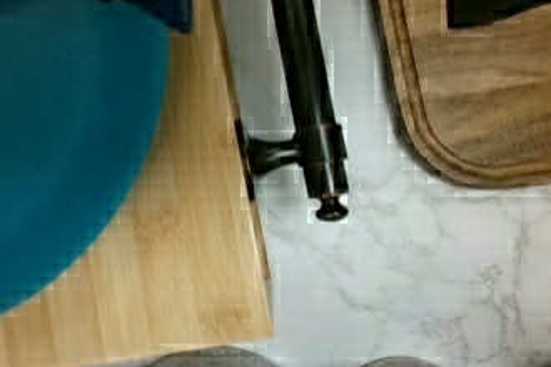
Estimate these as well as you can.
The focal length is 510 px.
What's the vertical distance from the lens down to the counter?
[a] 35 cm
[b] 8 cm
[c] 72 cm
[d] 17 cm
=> [a]
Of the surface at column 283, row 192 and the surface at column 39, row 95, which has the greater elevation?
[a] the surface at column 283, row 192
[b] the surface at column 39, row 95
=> [b]
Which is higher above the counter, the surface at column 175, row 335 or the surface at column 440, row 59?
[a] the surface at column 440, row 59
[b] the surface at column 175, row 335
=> [b]
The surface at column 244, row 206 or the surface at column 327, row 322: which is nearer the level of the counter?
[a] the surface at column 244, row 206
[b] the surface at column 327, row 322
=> [b]
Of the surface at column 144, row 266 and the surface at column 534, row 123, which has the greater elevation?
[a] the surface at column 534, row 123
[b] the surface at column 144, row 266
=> [b]
